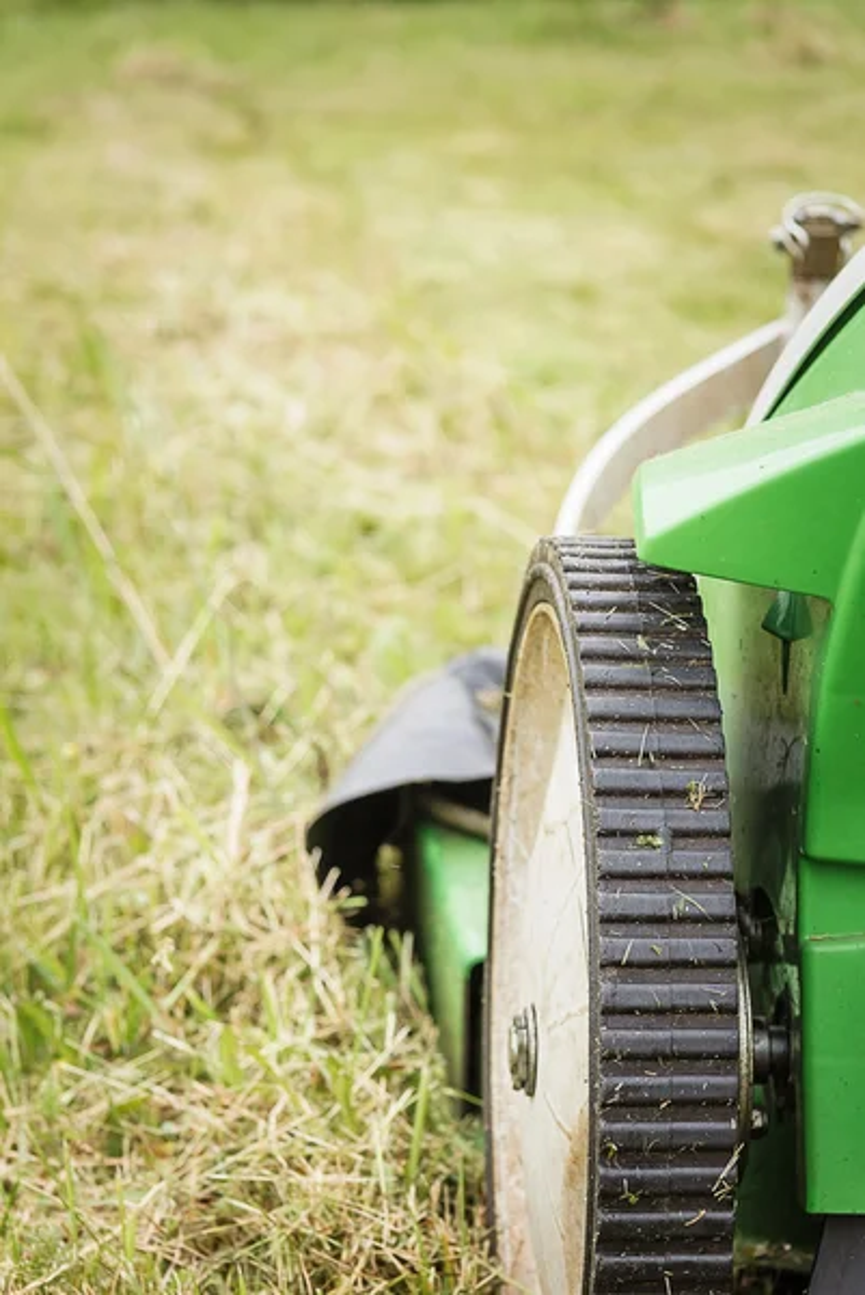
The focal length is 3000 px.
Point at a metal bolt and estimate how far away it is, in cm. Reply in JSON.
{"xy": [523, 1052], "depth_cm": 60.6}
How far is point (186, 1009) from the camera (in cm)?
76.8
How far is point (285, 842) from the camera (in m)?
0.828
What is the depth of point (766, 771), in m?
0.582
